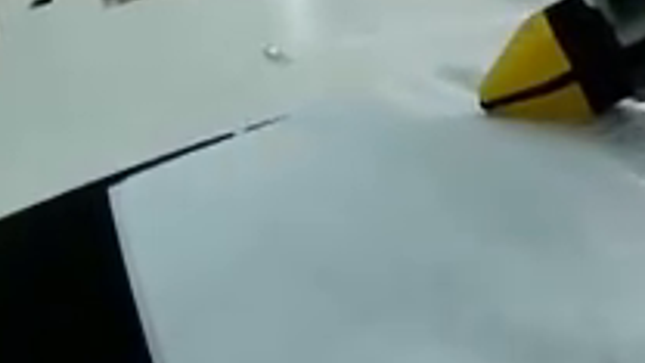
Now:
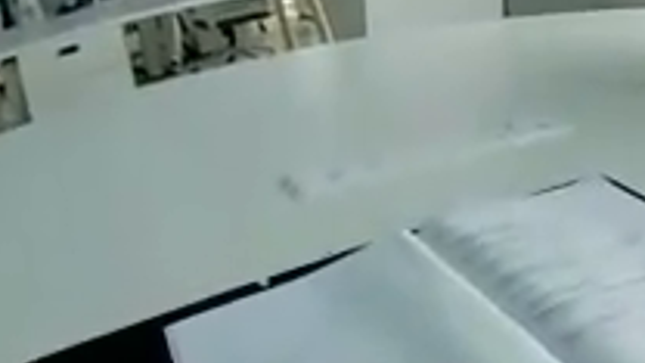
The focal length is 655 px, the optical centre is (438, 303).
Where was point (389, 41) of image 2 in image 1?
out of view
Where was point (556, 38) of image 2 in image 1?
out of view
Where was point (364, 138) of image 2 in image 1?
[361, 15]
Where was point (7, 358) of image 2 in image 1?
out of view
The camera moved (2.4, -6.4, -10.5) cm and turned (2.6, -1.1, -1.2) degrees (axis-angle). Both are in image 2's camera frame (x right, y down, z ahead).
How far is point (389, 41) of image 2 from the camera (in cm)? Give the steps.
Same point in image 1: out of view, so can't triangulate
Estimated depth ≈ 107.2 cm
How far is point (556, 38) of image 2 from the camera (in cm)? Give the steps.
Same point in image 1: out of view, so can't triangulate
Estimated depth ≈ 104.0 cm
